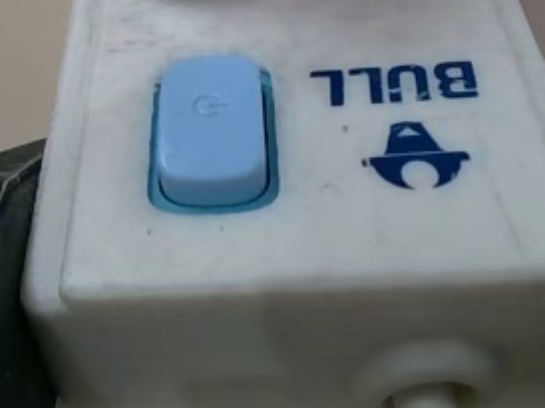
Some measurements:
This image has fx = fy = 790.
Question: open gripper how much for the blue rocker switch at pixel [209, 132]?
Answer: 1.2 cm

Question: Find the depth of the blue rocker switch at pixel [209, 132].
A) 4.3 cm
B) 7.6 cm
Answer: B) 7.6 cm

